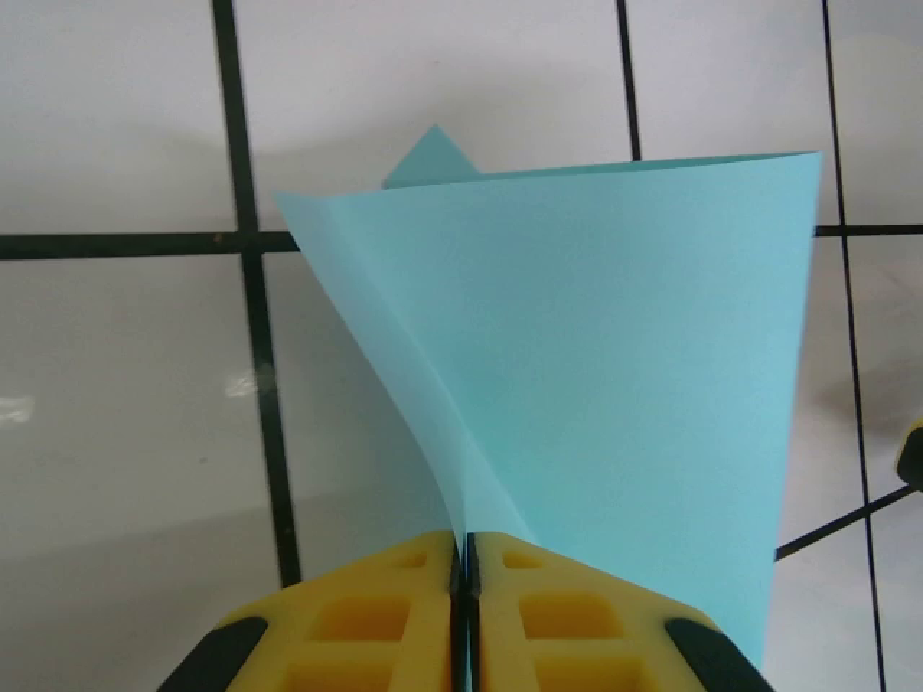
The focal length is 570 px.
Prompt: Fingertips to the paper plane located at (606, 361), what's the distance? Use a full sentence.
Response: Measured at the fingertips, my distance to the paper plane located at (606, 361) is 69 mm.

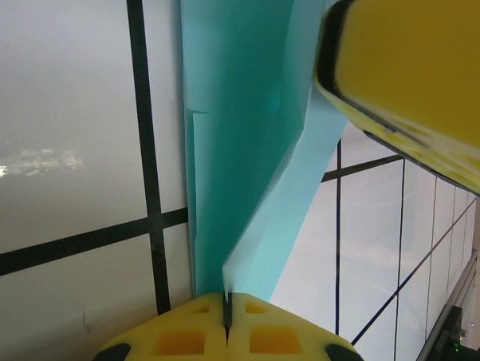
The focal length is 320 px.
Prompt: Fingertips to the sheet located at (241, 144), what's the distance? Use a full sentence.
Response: Measured at the fingertips, my distance to the sheet located at (241, 144) is 49 mm.

